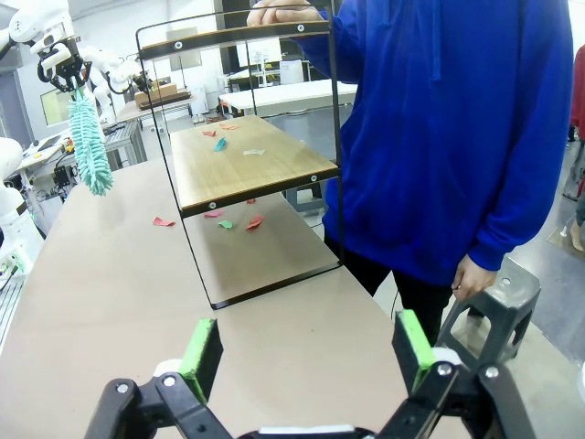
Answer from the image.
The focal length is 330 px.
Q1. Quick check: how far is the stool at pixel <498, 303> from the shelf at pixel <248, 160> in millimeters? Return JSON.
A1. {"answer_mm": 918}

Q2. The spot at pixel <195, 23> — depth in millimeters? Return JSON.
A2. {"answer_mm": 5123}

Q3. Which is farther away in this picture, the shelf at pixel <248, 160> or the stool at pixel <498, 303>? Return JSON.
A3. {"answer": "stool"}

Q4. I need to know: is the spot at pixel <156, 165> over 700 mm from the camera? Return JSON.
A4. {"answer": true}

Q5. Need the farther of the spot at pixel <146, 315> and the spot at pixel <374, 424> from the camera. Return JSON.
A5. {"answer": "spot at pixel <146, 315>"}

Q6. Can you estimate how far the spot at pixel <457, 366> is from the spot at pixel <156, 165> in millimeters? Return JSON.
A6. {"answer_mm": 1053}

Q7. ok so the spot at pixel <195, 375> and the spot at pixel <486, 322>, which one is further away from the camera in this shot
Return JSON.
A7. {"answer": "spot at pixel <486, 322>"}

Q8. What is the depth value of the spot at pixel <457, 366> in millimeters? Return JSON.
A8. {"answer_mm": 93}

